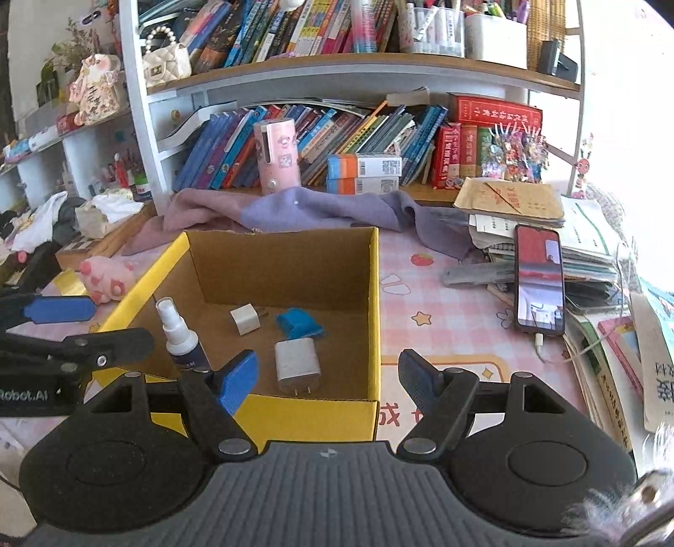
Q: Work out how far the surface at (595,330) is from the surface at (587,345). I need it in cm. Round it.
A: 2 cm.
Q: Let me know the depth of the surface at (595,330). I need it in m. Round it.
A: 0.27 m.
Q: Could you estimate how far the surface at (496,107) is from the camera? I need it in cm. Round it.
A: 53 cm.
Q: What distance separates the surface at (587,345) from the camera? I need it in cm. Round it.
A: 28 cm.
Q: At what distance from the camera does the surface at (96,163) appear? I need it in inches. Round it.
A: 32 in.
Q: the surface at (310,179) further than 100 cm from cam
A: Nope.
